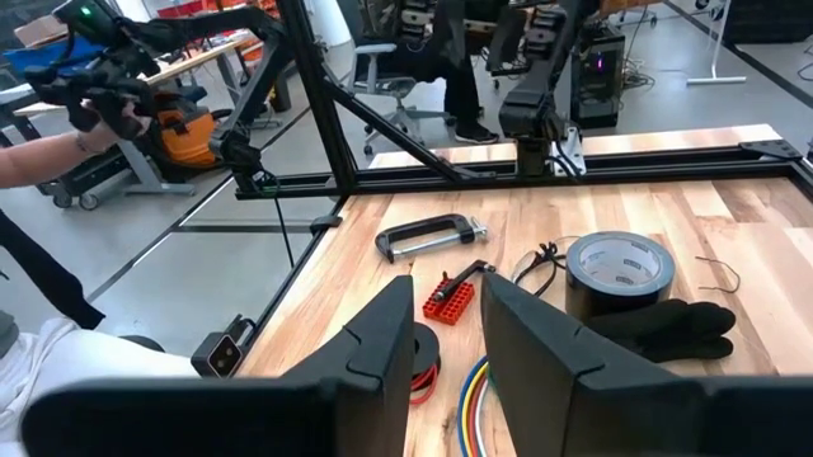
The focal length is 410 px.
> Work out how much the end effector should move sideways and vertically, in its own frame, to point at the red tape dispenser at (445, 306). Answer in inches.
Move the gripper 1.6 in to the right and 8.9 in down.
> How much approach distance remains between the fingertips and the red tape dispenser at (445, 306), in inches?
Something like 14.2 in.
